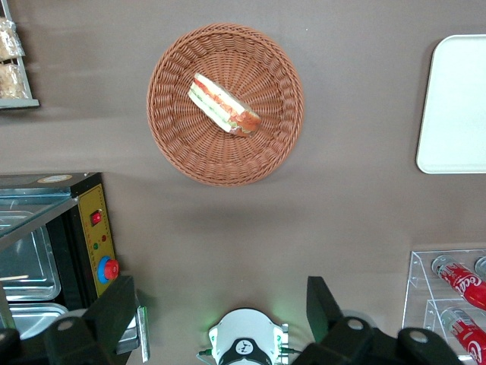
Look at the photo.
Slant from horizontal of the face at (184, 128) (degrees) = 4 deg
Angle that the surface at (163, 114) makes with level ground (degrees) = 59 deg
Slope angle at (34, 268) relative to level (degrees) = 5 deg
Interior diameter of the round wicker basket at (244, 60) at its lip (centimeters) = 27.2cm
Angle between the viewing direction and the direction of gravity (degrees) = 16 deg
